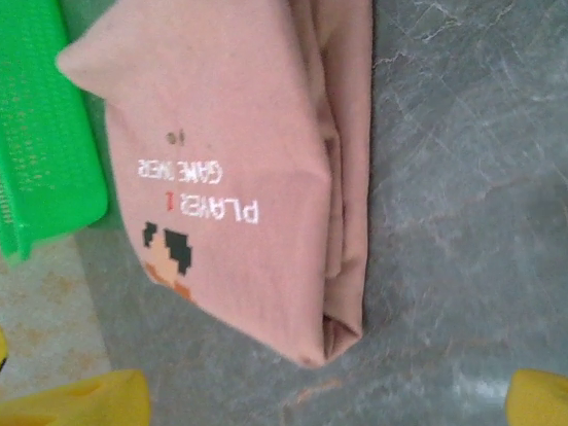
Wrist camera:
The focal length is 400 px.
**Is the pink t-shirt at column 235, row 169 left or right of the gripper, and by how much?**
Left: 48 mm.

**Give the depth of the pink t-shirt at column 235, row 169 relative to the camera.**
~211 mm.

